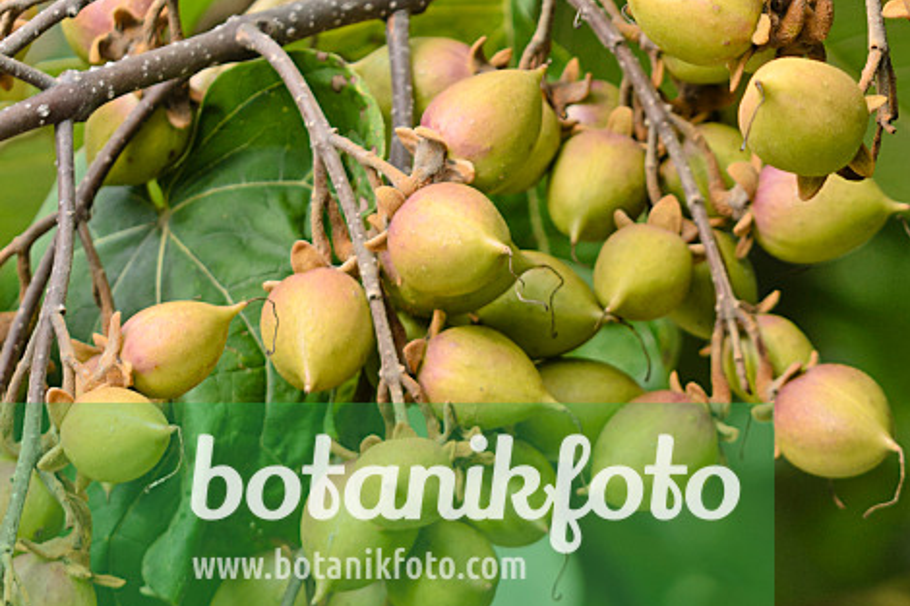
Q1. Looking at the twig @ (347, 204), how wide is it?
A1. 0.003m

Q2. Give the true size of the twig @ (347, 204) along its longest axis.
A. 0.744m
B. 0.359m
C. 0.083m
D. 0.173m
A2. C

